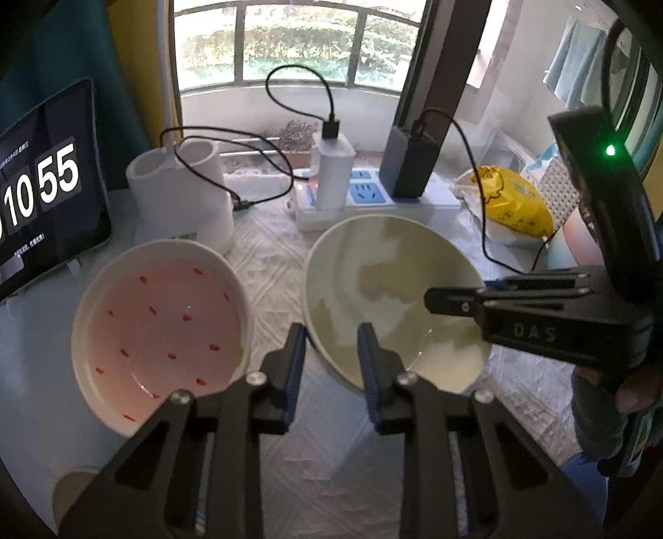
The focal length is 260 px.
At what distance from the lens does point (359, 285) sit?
0.18 meters

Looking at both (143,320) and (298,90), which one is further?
(298,90)

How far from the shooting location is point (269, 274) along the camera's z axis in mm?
205

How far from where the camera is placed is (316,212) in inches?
8.84

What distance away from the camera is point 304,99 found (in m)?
1.40

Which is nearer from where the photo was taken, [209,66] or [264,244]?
[264,244]

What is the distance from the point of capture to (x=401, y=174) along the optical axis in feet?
0.73

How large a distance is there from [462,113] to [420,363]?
7.095 ft

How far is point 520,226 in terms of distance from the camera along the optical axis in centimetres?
24.9

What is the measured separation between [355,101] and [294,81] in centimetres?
44.1

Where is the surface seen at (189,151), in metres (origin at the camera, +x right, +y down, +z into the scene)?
(-0.124, -0.103, 0.183)

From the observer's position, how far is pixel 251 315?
0.12 metres

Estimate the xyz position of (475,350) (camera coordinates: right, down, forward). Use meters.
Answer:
(0.087, 0.050, 0.127)

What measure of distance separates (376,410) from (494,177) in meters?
0.30

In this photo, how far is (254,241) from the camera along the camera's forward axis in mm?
222

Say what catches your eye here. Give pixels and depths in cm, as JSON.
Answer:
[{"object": "white cylindrical container", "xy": [182, 194], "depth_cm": 18.3}, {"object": "pink bowl", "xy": [162, 327], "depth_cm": 15.4}]

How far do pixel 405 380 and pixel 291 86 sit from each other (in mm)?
1761

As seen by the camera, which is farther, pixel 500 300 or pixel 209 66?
pixel 209 66
